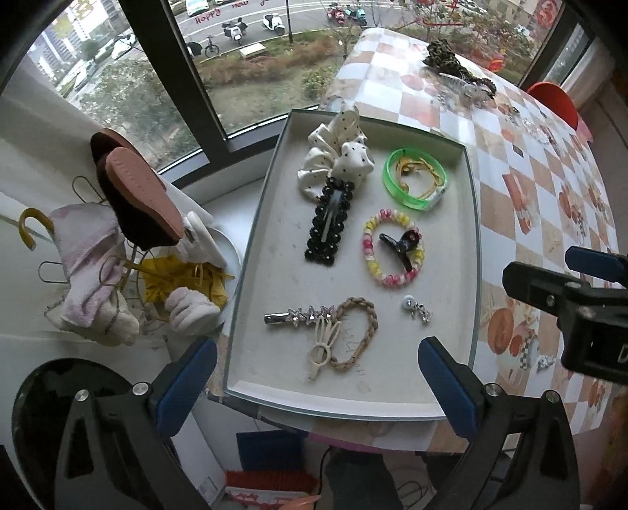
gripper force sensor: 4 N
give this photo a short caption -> hair accessories on a tray by a window
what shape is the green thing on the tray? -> a round ring
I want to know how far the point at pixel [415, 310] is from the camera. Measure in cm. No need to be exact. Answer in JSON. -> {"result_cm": 21}
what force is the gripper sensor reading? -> the gripper force sensor reads 4 N.
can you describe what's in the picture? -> a pale tray of hair clips, hair ties and bracelets sits on a table by a window above a street, with gripper fingers reaching in from the edges.
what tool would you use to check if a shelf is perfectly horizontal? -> a spirit level
